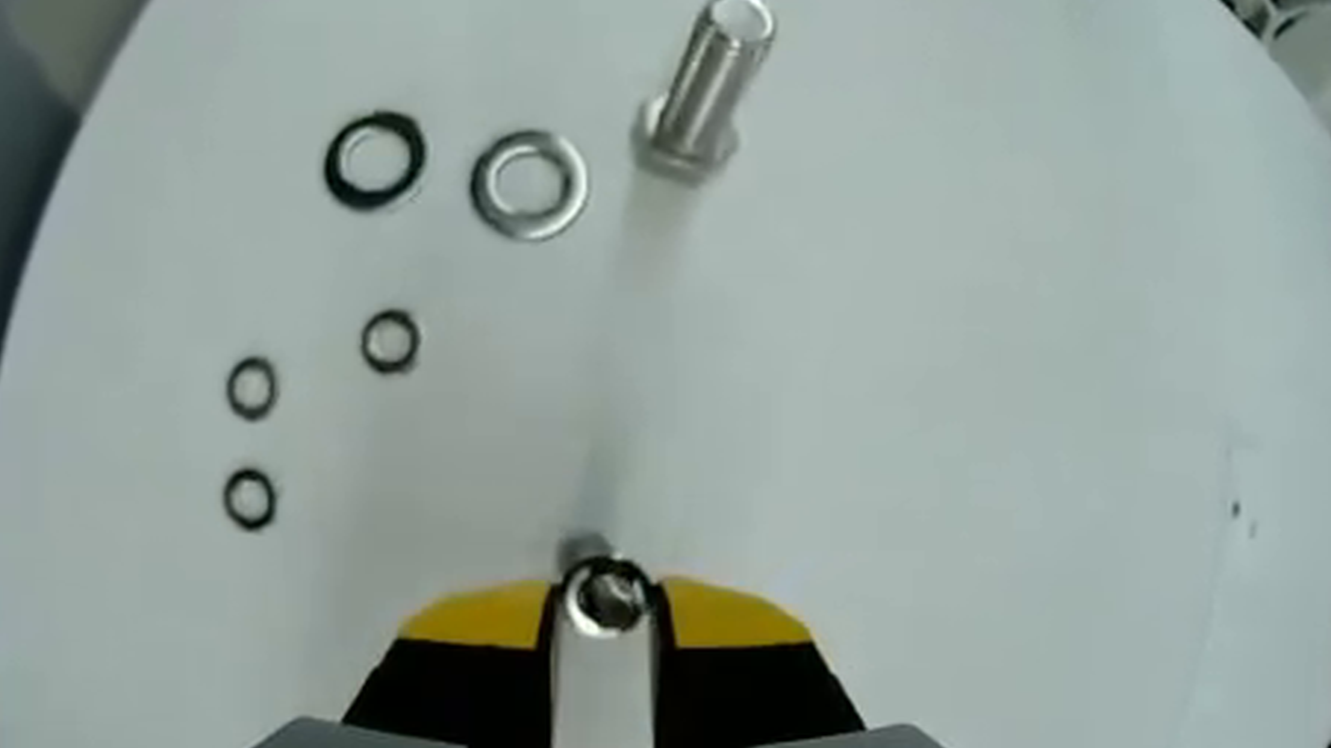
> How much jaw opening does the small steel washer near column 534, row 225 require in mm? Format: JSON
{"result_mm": 35}
